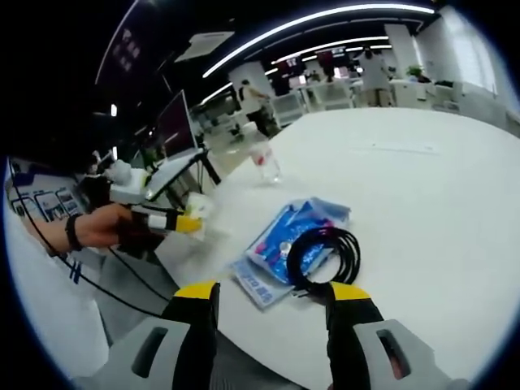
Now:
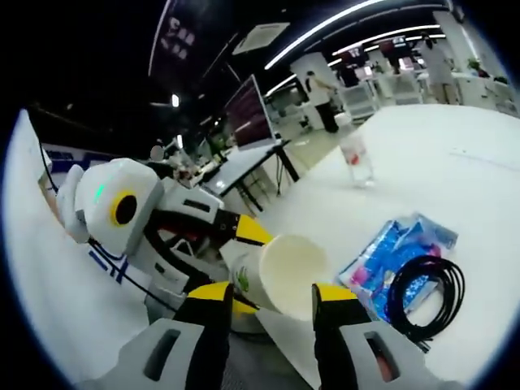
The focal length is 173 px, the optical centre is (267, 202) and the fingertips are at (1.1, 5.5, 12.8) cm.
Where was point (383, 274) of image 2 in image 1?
[279, 245]
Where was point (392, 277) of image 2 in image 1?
[288, 247]
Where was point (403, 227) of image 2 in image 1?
[297, 208]
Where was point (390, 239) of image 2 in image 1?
[285, 218]
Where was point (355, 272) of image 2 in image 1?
[257, 248]
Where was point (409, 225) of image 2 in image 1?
[301, 205]
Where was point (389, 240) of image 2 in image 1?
[284, 219]
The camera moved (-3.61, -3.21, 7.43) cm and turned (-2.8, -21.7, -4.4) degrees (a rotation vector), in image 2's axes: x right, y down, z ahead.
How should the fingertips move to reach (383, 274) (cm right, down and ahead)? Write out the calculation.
In image 1: (279, 245)
Lens distortion: too large to triangulate
Depth by eye ≈ 17.1 cm
Right of the camera ≈ 14.8 cm
Down from the camera ≈ 9.2 cm
From the fingertips = (right, down, depth) - fingertips = (14.8, 9.2, 17.1) - (1.1, 5.5, 12.8) = (13.7, 3.7, 4.3) cm
Between the fingers? no
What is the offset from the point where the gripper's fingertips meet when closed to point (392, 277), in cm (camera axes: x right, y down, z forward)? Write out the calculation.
In image 1: (288, 247)
Lens distortion: too large to triangulate
Depth by eye ≈ 16.4 cm
Right of the camera ≈ 16.0 cm
Down from the camera ≈ 9.6 cm
From the fingertips = (right, down, depth) - fingertips = (16.0, 9.6, 16.4) - (1.1, 5.5, 12.8) = (14.9, 4.1, 3.6) cm
Between the fingers? no
